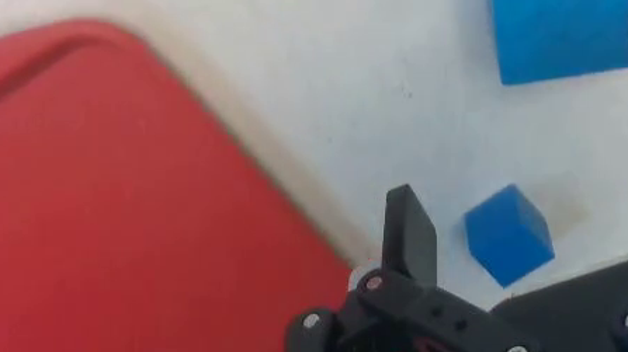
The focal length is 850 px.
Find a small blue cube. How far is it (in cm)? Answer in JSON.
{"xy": [509, 233], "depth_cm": 38.1}
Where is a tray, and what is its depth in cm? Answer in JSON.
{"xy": [111, 276], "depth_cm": 42.4}
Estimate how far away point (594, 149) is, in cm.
38.9
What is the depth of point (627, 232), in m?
0.42
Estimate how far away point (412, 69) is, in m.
0.36
